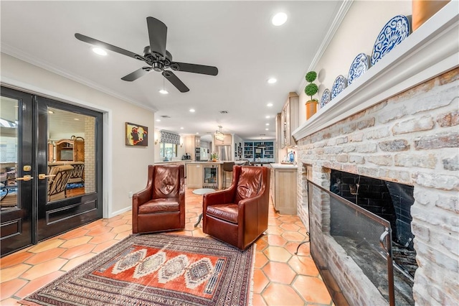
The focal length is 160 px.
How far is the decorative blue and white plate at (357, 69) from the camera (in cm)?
125.9
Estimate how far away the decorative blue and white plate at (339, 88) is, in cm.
155.8
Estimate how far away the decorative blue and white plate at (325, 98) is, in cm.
185.0
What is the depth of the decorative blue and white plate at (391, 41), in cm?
96.9
